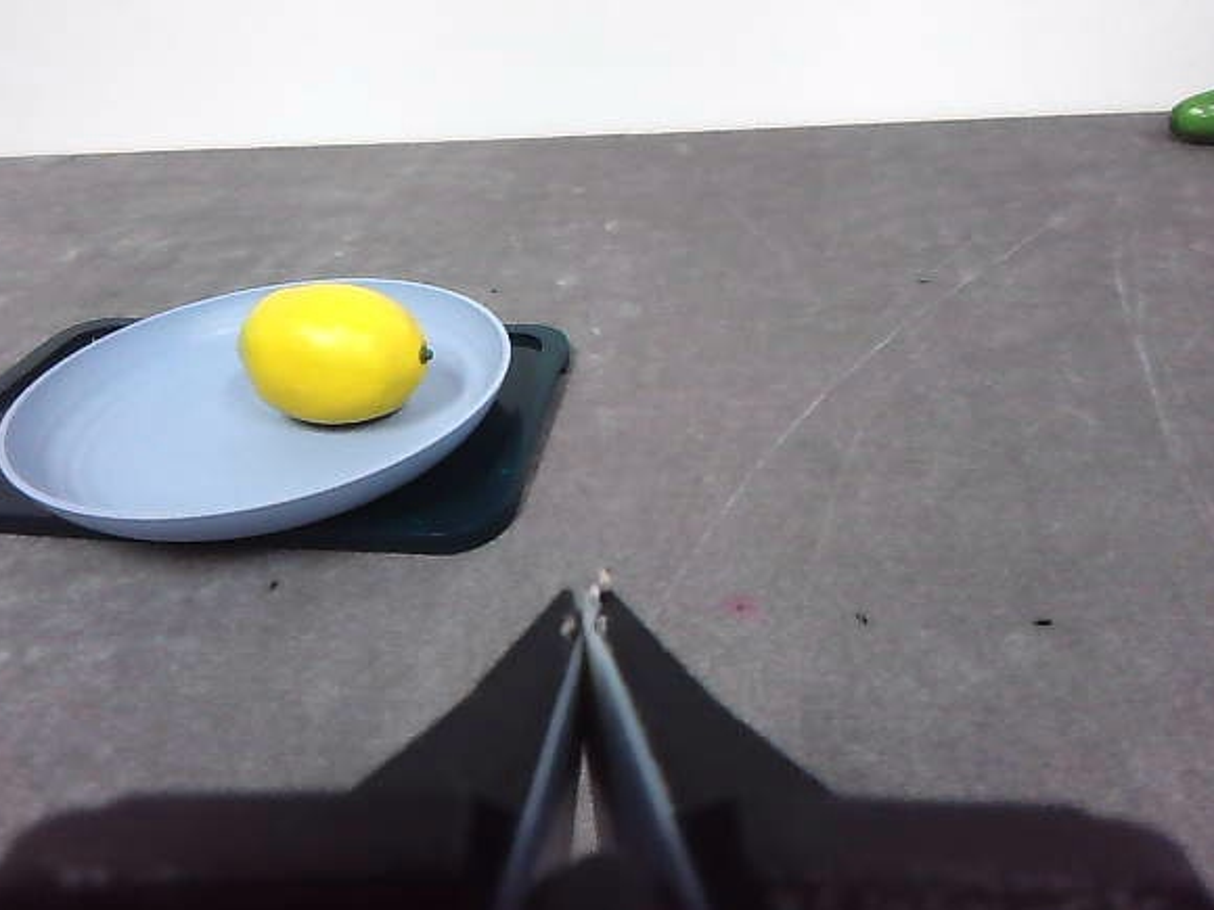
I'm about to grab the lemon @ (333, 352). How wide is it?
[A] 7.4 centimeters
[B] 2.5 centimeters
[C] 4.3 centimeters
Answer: A
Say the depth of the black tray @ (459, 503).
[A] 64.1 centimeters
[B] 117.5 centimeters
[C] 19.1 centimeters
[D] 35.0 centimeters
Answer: D
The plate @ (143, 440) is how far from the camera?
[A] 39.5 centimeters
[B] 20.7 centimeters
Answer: A
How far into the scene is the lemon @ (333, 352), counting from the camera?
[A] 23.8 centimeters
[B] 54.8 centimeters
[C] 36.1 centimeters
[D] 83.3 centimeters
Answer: C
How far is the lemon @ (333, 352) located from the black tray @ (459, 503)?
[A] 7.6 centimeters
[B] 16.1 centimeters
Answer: A
